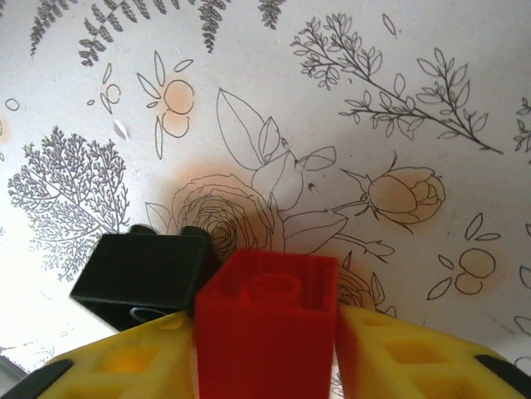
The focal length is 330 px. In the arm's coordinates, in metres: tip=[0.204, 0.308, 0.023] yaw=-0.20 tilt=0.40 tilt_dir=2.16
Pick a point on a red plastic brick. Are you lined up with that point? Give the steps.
Red plastic brick: at (266, 309)
Where the gripper would land: (272, 322)
Offset right in the picture: about 0.003 m
Offset up in the picture: about 0.014 m
Picture right, in the arm's axes = (cos(yaw), sin(yaw)) = (cos(-0.20), sin(-0.20)) = (0.980, -0.199)
Picture up, in the arm's axes = (-sin(yaw), cos(yaw)) = (0.199, 0.980)
Move = offset right * picture right + offset up * picture up = 0.003 * (0.980, -0.199) + 0.014 * (0.199, 0.980) = (0.006, 0.013) m
New position = tip + move = (0.204, 0.308) + (0.006, 0.013) = (0.210, 0.321) m
Length of the move = sqrt(0.006^2 + 0.013^2) = 0.014 m
Lined up (within 0.02 m)? 0.014 < 0.02, so yes
